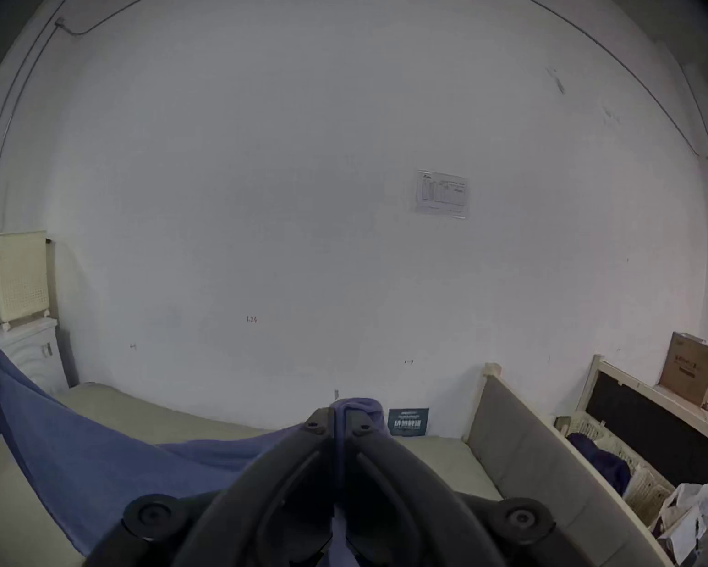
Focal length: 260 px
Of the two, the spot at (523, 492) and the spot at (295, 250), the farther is the spot at (295, 250).
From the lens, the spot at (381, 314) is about 37 inches away.
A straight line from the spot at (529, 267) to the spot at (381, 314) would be 26 inches long.
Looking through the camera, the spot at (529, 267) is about 37 inches away.
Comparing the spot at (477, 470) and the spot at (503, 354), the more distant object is the spot at (503, 354).
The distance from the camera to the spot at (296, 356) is 37 inches.
